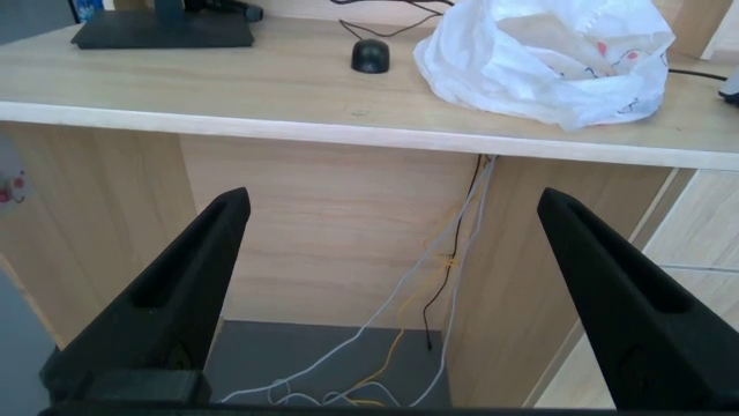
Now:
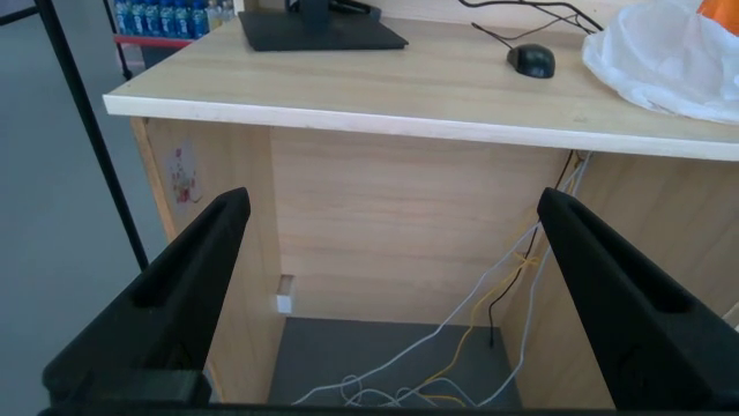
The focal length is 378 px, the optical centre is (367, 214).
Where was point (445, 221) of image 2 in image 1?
[364, 222]
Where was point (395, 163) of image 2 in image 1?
[304, 163]
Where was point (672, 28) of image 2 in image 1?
[469, 21]
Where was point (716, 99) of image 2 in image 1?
[491, 92]
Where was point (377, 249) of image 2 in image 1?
[301, 250]
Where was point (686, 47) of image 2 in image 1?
[472, 40]
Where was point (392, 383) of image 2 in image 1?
[319, 386]
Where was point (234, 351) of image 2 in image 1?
hidden
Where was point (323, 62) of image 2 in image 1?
[146, 60]
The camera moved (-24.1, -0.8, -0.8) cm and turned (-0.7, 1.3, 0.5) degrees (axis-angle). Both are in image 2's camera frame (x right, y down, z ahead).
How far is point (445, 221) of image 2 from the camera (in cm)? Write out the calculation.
Same point in image 1: (364, 222)
Lens distortion: small
With the camera's turn undone = (364, 222) rotated by (0.7, -1.3, -0.5) degrees = (355, 217)
Parallax in x = 355 - 445 = -90 px
Pixels from centre = 355 - 367 = -12 px
Depth = (focal length × move right - pixels from centre × move ahead) / parallax = (378 × (-24.1) - (-12) × (-0.8)) / (-90) = (-9109.8 - 9.6) / (-90) = -9119.4 / (-90) = 101.3 cm
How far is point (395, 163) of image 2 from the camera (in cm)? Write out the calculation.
Same point in image 1: (304, 163)
Lens distortion: small
With the camera's turn undone = (304, 163) rotated by (0.7, -1.3, -0.5) degrees = (295, 159)
Parallax in x = 295 - 395 = -100 px
Pixels from centre = 295 - 367 = -72 px
Depth = (focal length × move right - pixels from centre × move ahead) / parallax = (378 × (-24.1) - (-72) × (-0.8)) / (-100) = (-9109.8 - 57.6) / (-100) = -9167.4 / (-100) = 91.7 cm
